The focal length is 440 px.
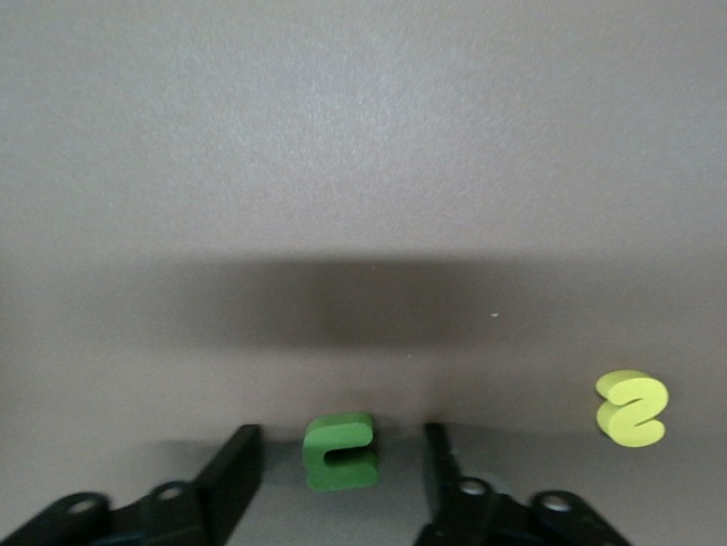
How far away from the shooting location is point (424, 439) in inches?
5.86

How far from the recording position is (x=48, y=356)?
143 mm

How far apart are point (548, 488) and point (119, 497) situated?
5.89 inches

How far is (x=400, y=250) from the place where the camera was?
0.460ft

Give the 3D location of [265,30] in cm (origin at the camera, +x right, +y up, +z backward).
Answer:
(-3.0, 7.3, -12.9)

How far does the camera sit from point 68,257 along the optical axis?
0.453 ft

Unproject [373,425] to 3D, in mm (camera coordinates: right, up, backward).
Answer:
(2, -50, -149)

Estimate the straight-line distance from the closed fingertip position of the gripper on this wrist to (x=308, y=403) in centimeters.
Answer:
2.8

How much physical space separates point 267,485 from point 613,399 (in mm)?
120

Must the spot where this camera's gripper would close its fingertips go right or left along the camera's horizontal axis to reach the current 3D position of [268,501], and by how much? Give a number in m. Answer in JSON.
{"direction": "left", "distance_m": 0.024}

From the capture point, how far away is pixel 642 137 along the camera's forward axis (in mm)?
137

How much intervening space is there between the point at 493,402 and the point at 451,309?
0.036 meters

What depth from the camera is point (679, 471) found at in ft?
0.507

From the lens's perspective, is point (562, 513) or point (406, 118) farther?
point (406, 118)

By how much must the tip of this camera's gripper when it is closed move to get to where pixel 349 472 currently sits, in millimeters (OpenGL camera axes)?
(4, -2, 20)

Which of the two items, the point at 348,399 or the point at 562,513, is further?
the point at 348,399

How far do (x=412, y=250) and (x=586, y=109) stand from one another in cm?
6.9

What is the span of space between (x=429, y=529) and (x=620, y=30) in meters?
0.148

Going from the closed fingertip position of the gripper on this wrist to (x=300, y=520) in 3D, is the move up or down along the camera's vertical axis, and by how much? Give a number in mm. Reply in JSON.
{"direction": "down", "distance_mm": 23}

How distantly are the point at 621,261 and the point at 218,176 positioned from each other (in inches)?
5.18

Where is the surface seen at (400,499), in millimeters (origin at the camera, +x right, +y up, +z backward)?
(12, -78, -153)

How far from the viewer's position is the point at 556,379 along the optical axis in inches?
5.83

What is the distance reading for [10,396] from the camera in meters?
0.145

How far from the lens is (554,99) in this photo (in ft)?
0.440

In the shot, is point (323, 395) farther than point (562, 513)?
Yes
